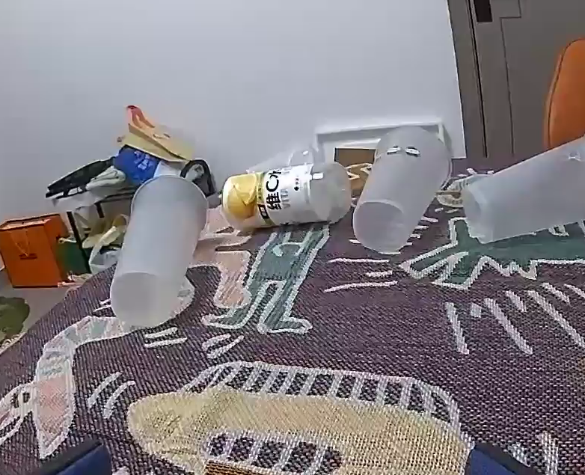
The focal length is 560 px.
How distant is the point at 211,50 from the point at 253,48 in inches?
6.67

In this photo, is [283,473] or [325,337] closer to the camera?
[283,473]

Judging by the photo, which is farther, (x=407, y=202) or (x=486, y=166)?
(x=486, y=166)

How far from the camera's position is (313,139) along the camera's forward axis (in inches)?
80.37

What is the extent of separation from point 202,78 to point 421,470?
6.571 ft

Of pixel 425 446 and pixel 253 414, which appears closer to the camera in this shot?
pixel 425 446

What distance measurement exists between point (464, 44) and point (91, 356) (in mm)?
1671

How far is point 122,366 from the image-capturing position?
39.5 cm

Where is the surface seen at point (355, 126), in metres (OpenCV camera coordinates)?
(0.226, -0.404, 1.979)

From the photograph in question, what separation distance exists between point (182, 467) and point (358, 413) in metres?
0.106

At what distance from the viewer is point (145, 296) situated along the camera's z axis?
1.436 feet

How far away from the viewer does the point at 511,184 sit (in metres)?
0.469

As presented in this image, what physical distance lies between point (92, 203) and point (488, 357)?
2.073m

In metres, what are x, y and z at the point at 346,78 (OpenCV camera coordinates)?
(0.191, -0.568, 1.921)

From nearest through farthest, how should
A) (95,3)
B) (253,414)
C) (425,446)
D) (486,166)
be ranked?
(425,446) < (253,414) < (486,166) < (95,3)

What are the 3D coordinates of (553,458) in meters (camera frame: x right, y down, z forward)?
(0.133, 0.107, 0.243)

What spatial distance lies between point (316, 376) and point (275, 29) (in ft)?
5.852

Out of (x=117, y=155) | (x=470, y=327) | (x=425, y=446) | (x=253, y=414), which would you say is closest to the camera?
(x=425, y=446)

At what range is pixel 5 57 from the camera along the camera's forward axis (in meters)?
2.286

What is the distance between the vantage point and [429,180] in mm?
542

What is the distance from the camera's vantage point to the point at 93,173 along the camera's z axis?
7.192 ft

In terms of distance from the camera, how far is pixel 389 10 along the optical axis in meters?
1.775

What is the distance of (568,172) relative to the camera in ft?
1.510
